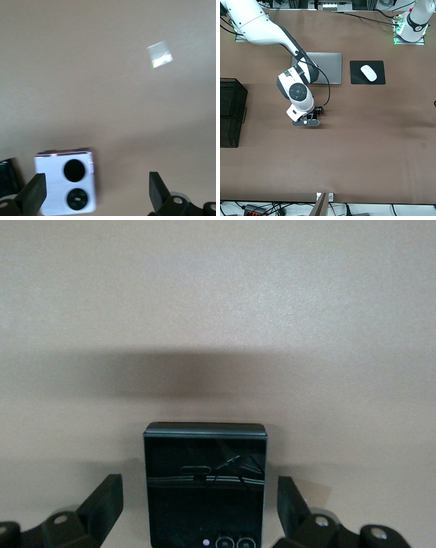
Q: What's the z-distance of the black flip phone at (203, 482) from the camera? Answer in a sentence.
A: It's roughly 152 mm from the lens.
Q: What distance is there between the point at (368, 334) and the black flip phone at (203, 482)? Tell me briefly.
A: Estimated: 129 mm.
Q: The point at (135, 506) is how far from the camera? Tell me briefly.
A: 178 mm.
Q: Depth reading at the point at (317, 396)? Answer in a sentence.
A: It's roughly 162 mm from the lens.
